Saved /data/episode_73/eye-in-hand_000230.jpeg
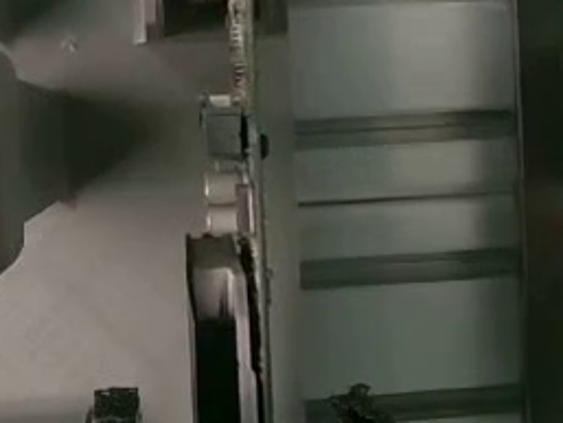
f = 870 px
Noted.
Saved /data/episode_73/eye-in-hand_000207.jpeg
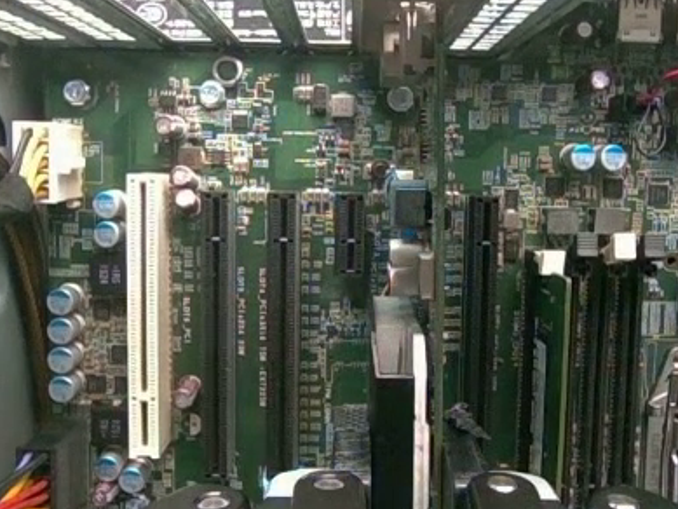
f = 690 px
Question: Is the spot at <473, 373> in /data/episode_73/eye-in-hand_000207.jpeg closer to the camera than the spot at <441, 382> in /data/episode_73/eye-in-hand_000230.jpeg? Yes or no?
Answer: yes

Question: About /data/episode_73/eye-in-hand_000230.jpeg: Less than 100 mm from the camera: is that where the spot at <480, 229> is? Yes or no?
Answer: no

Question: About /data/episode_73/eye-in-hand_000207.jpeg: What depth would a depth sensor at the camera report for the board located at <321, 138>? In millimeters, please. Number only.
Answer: 213

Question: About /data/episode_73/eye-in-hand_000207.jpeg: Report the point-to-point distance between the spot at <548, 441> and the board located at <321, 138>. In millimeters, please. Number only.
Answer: 119

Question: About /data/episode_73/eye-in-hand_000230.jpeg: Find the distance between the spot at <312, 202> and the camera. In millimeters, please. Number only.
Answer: 247

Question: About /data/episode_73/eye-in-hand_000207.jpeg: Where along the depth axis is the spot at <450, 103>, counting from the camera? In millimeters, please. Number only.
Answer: 211

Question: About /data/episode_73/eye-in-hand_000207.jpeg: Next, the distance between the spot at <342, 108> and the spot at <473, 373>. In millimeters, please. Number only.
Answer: 93

